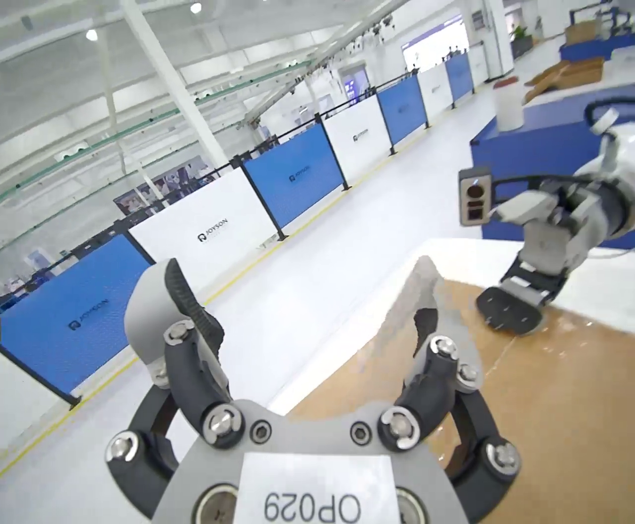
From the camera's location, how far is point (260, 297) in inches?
87.92

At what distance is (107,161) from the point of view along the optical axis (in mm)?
6014

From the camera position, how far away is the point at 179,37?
16.497 ft

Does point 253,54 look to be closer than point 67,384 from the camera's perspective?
No

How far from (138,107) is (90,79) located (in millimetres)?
1114

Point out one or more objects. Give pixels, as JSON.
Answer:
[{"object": "cardboard", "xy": [536, 397]}]

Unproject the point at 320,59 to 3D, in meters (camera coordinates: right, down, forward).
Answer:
(0.356, -6.280, 6.914)

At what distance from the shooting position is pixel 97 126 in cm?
549.9

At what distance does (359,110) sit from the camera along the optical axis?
3703 mm

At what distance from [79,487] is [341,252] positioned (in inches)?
98.13

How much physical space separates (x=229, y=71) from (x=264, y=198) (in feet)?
17.651

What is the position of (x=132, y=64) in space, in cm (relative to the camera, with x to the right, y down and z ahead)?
(-394.8, -456.9, 491.7)

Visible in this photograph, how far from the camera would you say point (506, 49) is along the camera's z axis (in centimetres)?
507.0

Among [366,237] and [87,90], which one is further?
[87,90]

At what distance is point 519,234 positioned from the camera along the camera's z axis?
2.629 feet

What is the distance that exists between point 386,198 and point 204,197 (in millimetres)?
2100

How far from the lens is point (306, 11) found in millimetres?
6204

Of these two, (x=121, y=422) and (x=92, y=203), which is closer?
(x=121, y=422)
